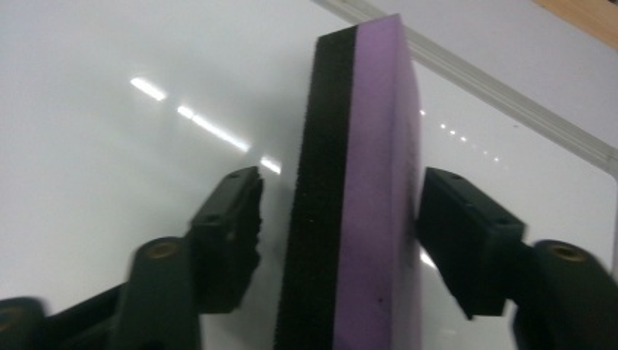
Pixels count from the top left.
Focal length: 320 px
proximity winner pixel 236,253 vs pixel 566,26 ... pixel 236,253
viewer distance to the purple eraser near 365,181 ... 7.9 cm
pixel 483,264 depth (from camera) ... 6.7 cm
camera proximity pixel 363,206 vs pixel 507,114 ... pixel 363,206
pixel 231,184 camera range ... 8.4 cm
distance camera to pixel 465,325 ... 12.8 cm
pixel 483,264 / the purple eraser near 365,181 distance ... 3.1 cm
